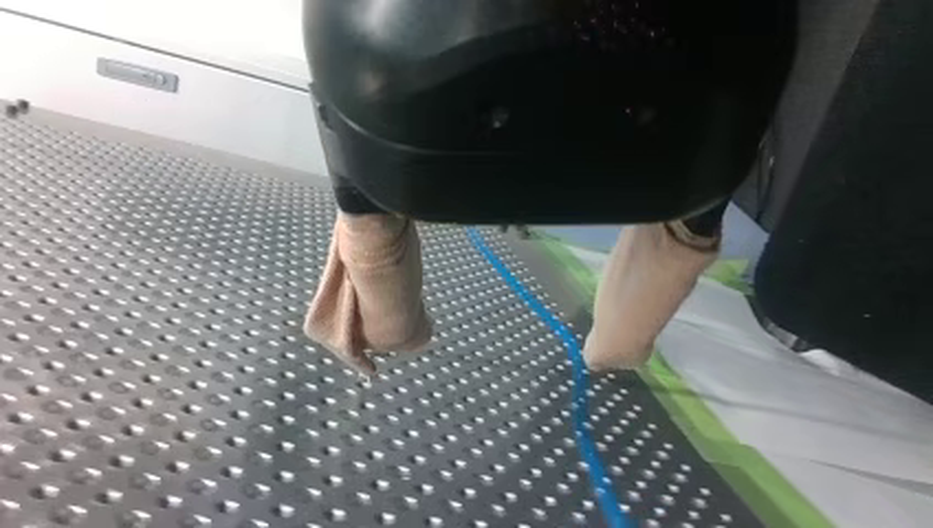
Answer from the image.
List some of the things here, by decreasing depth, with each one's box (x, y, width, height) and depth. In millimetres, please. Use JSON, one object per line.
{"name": "black fabric", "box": [757, 0, 176, 400], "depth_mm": 748}
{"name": "green tape", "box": [537, 235, 295, 293], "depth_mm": 401}

